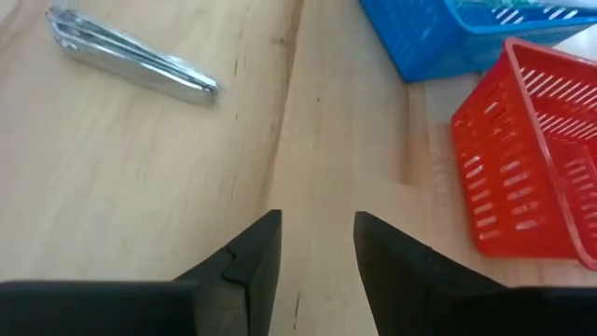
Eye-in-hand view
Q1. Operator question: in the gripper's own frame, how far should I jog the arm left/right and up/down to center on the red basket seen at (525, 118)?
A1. You'd move 9.4 centimeters right and 2.9 centimeters up.

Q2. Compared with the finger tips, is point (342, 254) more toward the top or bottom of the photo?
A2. Point (342, 254) is closer to the bottom edge than the finger tips.

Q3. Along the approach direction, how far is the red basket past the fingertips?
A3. Roughly 4.2 centimeters.

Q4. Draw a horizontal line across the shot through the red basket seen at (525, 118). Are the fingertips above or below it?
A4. In the shot, the fingertips are below the red basket seen at (525, 118).

